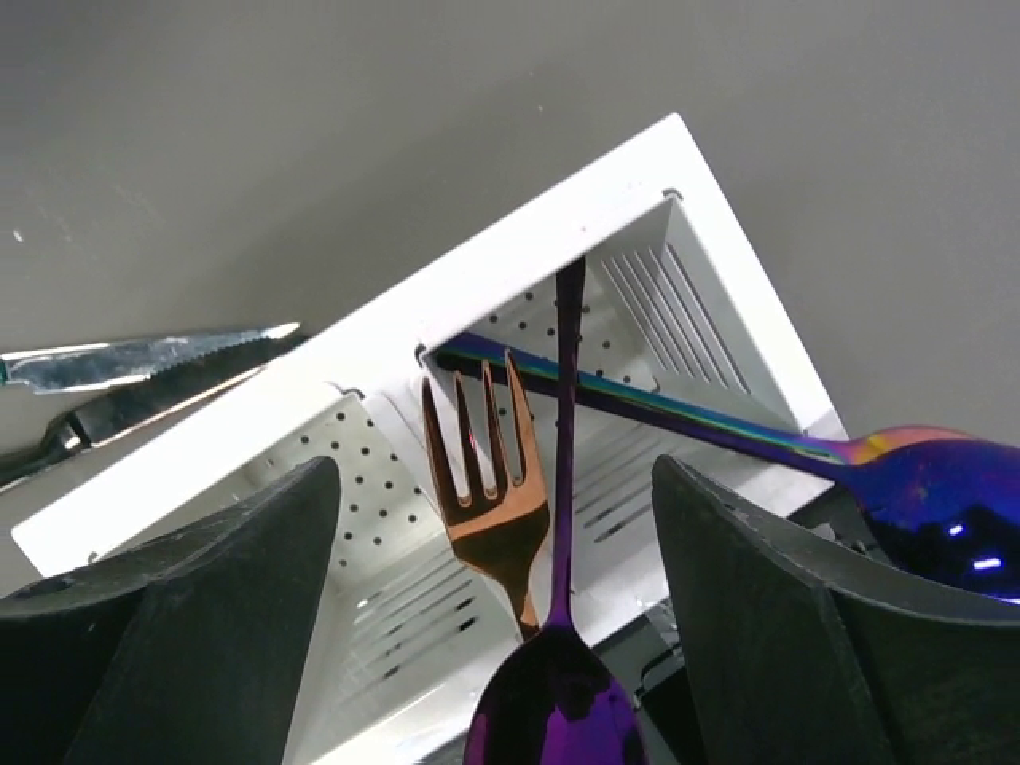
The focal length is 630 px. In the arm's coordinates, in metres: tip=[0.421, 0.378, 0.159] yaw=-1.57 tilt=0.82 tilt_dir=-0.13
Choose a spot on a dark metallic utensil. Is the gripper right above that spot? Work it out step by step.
Dark metallic utensil: at (553, 708)
Spot straight below the gripper: (494, 472)
Gap right in the picture ~ 0.008 m
Gap up in the picture ~ -0.041 m
Picture right, in the arm's axes = (cos(yaw), sin(yaw)) = (cos(-1.57), sin(-1.57)) = (0.001, -1.000)
Picture up, in the arm's axes = (-sin(yaw), cos(yaw)) = (1.000, 0.001)
Move = gap right * picture right + gap up * picture up = 0.008 * (0.001, -1.000) + (-0.041) * (1.000, 0.001) = (-0.041, -0.008) m
Target = tip + move = (0.421, 0.378) + (-0.041, -0.008) = (0.380, 0.370) m
Distance to move = sqrt((-0.041)**2 + (-0.008)**2) = 0.042 m
Lined up (within 0.02 m)? 0.042 >= 0.02, so no
